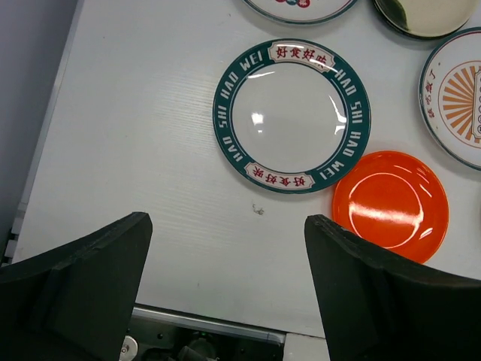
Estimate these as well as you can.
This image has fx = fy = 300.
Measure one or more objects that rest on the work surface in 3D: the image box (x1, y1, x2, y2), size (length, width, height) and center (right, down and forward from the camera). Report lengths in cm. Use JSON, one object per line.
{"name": "green rimmed white plate", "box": [213, 39, 371, 193], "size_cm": [19.4, 19.2, 1.7], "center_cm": [6.5, -8.2, 37.9]}

